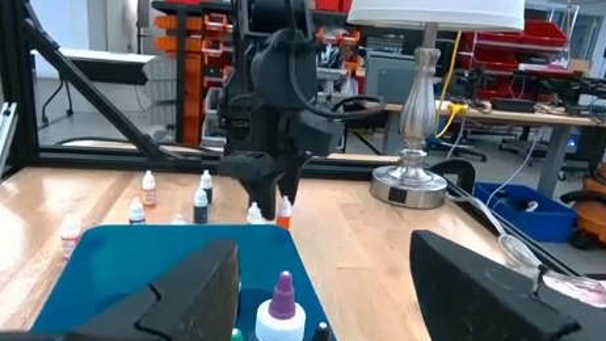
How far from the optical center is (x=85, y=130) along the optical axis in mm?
3719

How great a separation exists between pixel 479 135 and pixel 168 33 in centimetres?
316.6

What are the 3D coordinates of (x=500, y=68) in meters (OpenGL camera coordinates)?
(1.426, 0.736, -3.141)

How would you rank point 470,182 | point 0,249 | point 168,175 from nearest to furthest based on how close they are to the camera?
point 0,249 < point 168,175 < point 470,182

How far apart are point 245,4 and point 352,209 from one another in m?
0.34

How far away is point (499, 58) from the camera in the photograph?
340.3 cm

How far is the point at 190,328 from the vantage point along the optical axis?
0.210 feet

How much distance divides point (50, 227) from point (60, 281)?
0.761 ft

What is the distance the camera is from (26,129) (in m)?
0.69

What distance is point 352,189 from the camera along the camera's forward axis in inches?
29.60

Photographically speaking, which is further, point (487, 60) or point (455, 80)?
point (487, 60)

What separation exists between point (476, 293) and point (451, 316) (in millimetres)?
12

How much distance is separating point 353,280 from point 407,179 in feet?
0.95

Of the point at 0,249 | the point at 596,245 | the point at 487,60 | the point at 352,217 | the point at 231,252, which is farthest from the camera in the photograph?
the point at 487,60

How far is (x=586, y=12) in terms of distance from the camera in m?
4.62

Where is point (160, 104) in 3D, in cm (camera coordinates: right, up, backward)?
(-104.2, 48.4, -306.7)

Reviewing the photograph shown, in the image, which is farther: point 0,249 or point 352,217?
point 352,217

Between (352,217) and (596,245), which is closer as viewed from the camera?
(352,217)

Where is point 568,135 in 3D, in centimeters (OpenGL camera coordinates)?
(174.7, 22.9, -286.9)

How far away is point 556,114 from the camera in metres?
2.51

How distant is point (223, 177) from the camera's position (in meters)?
0.74

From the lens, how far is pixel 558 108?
8.978 feet

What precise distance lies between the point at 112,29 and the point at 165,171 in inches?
171.54
